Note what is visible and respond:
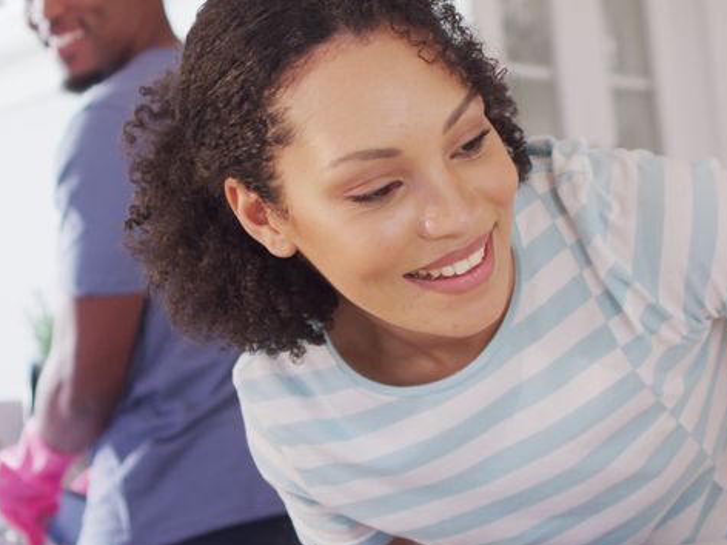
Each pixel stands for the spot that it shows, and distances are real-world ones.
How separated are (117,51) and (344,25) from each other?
1.21 metres

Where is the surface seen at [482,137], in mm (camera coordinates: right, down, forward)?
(89, -101, 1203)

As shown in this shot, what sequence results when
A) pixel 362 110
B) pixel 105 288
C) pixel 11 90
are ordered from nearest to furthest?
pixel 362 110
pixel 105 288
pixel 11 90

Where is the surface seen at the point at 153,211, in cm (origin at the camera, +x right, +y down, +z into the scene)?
(-18, -5, 139)

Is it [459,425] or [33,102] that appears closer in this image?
[459,425]

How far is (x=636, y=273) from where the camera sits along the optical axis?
1.24 meters

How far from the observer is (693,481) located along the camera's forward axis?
131 centimetres

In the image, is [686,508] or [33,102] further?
[33,102]

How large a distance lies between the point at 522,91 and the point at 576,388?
2496 millimetres

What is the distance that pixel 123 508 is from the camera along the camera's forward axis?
2070mm

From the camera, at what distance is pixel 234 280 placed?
136 cm

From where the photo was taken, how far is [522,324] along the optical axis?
126cm

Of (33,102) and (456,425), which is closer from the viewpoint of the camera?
(456,425)

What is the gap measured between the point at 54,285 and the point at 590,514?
86.2 inches

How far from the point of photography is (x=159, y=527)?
2.04 meters

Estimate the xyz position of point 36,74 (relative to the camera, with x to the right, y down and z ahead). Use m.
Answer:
(-0.70, -0.42, 3.46)

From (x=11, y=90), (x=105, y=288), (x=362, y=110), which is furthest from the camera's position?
(x=11, y=90)

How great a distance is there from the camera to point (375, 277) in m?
1.21

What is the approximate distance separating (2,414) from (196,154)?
6.39 feet

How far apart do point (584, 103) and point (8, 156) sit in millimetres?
1296

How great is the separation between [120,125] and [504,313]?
36.0 inches

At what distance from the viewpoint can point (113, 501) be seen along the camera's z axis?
2.09m

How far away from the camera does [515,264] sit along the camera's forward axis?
129cm
